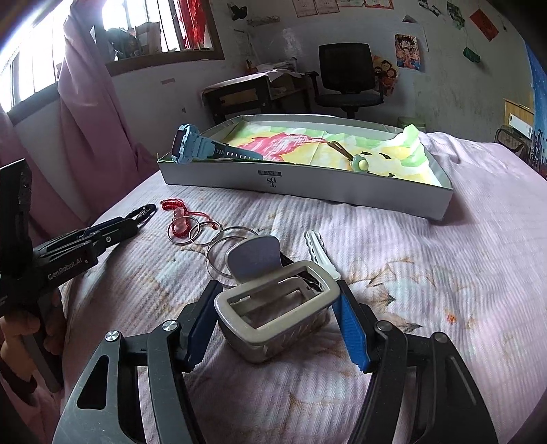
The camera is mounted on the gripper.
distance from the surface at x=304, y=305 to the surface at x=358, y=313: 25 millimetres
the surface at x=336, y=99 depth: 1290 millimetres
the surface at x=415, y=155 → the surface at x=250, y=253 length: 297 millimetres
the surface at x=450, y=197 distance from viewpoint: 144 millimetres
